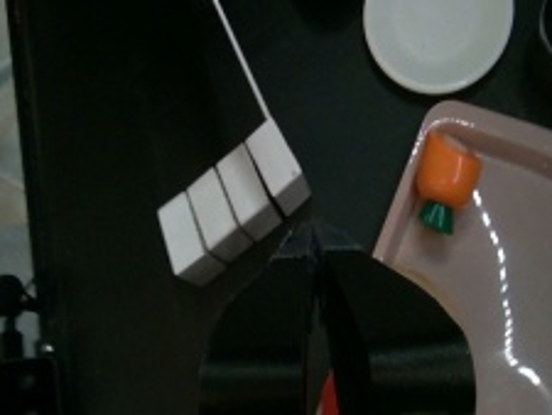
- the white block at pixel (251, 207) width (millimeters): 21
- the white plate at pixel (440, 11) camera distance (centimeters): 27.5
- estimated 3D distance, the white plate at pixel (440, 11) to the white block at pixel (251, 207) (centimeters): 17.1
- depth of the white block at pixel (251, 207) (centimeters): 24.6
